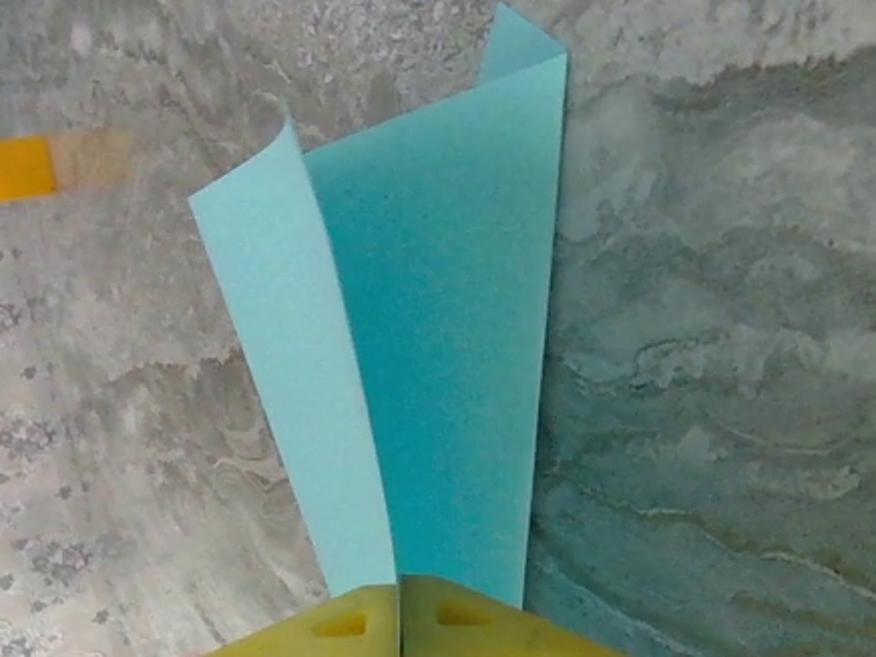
lateral/vertical alignment correction for the light-blue paper sheet at (x=382, y=258)
A rough figure will do. Slide 0 in to the left and 1 in up.
How far to go forward till I'm level with the light-blue paper sheet at (x=382, y=258)? A rough figure will do. About 2 in, forward only.
